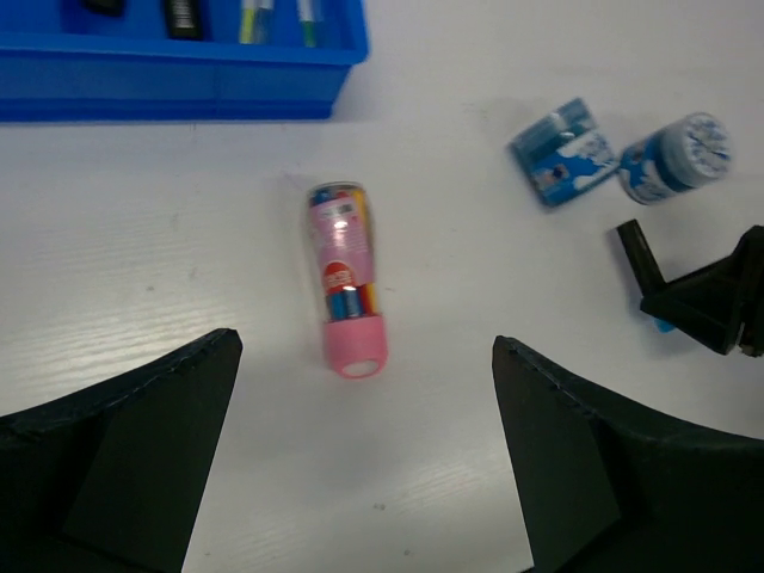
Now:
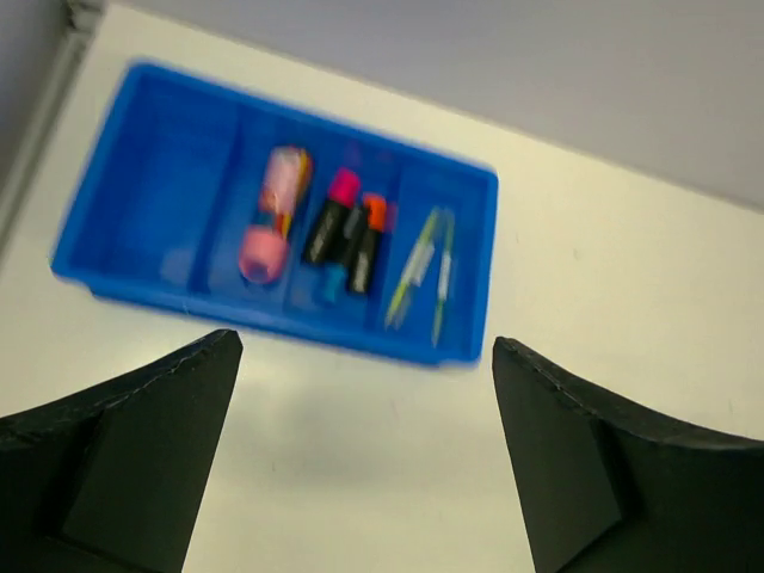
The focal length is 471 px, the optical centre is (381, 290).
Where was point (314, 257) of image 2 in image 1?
out of view
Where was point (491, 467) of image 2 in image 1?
[432, 219]
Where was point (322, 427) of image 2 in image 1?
[201, 224]
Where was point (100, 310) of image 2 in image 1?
out of view
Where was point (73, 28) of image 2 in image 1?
out of view
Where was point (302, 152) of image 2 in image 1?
out of view
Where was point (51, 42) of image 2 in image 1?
out of view
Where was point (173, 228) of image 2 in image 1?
out of view
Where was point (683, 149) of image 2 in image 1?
out of view
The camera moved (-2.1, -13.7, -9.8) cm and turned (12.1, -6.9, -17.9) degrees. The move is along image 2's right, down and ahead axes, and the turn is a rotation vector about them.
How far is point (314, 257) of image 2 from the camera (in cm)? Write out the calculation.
In image 1: out of view, so can't triangulate
Depth ≈ 46.3 cm
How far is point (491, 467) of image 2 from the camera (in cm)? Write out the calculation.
In image 1: (432, 219)
Lens distortion: small
With the camera's turn undone = (432, 219) rotated by (-12.1, 6.9, 17.9) degrees = (494, 345)
Parallax in y = 345 − 467 = -122 px
Pixels from centre = 345 − 290 = 55 px
Depth = (focal length × move down − pixels from centre × move ahead) / parallax = (471 × (-13.7) − 55 × (-9.8)) / (-122) = (-6452.7 − (-539)) / (-122) = -5913.7 / (-122) = 48.5 cm
